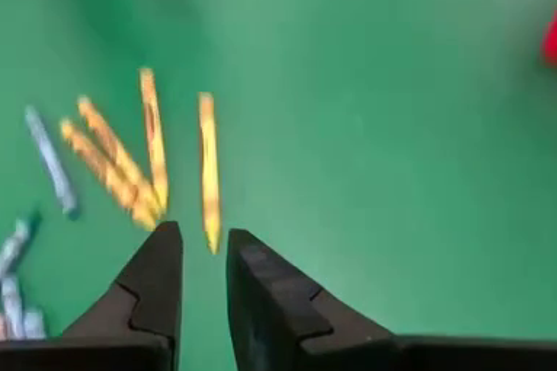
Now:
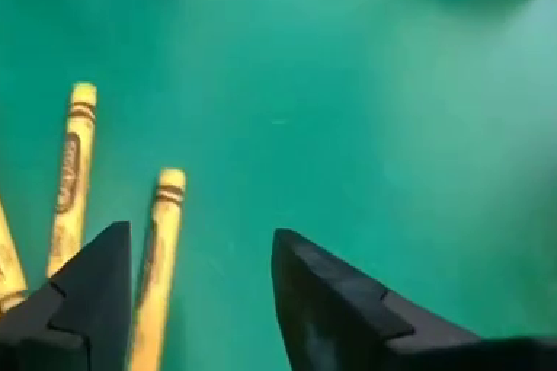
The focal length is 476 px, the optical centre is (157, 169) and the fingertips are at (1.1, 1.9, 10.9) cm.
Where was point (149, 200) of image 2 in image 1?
[196, 115]
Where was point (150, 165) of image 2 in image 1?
[194, 93]
